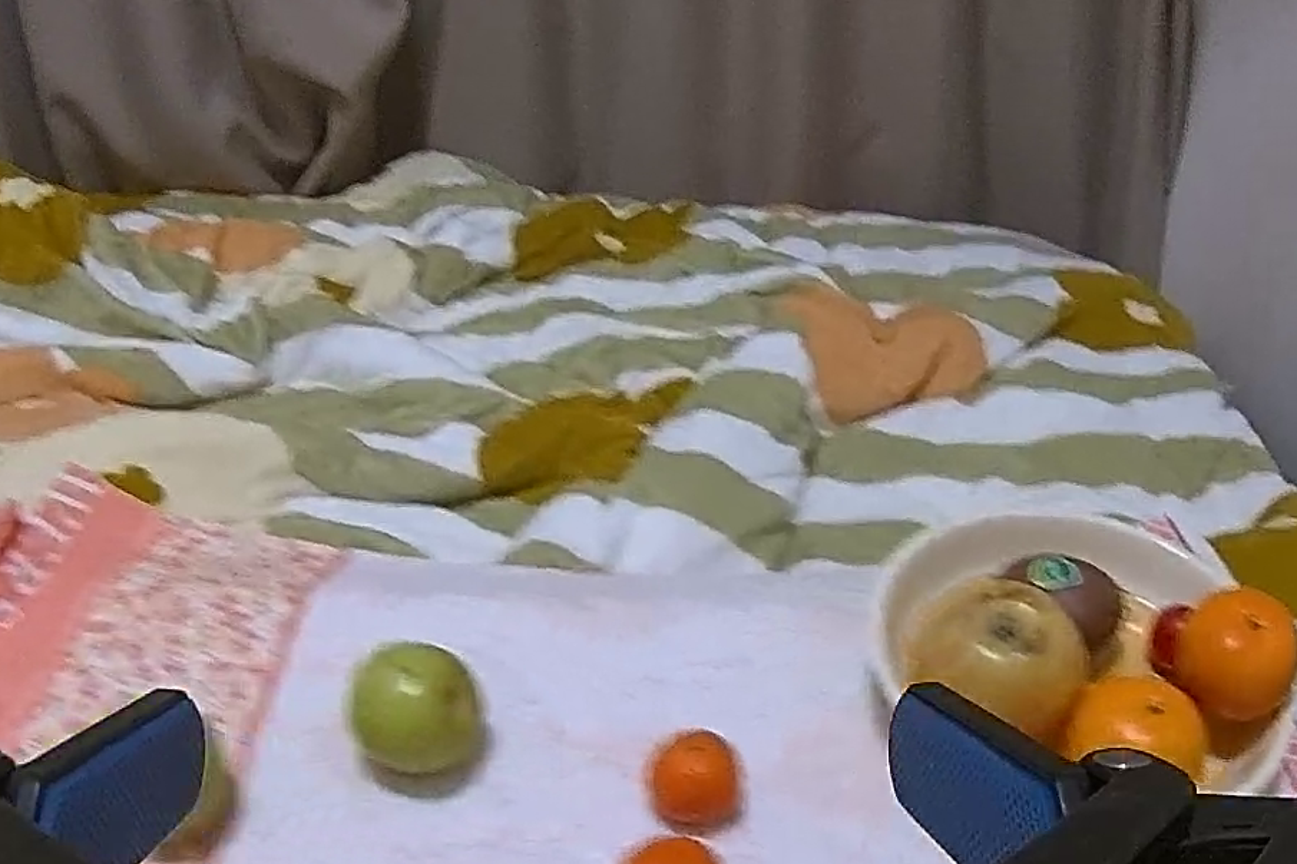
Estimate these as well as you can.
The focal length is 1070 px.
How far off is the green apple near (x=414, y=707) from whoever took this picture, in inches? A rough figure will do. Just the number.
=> 15
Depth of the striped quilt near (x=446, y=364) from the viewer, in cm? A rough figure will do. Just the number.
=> 103
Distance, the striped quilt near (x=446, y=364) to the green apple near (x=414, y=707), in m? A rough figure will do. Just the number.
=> 0.66
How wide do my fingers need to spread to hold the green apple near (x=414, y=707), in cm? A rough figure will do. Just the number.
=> 5
